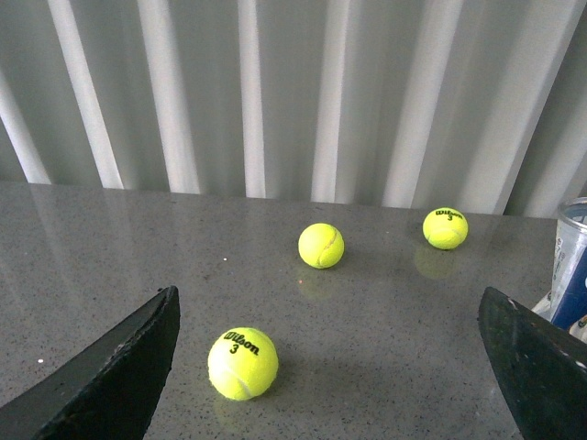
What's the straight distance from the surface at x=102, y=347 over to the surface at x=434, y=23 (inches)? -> My estimate is 24.9 inches.
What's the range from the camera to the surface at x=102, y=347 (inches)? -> Its depth is about 2.9 inches.
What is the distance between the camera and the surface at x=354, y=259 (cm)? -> I'd estimate 57.2 centimetres.
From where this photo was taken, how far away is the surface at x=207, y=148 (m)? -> Around 0.692 metres.
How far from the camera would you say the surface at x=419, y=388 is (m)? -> The camera is 0.382 metres from the surface at x=419, y=388.
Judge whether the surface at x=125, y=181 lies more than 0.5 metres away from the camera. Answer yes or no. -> yes
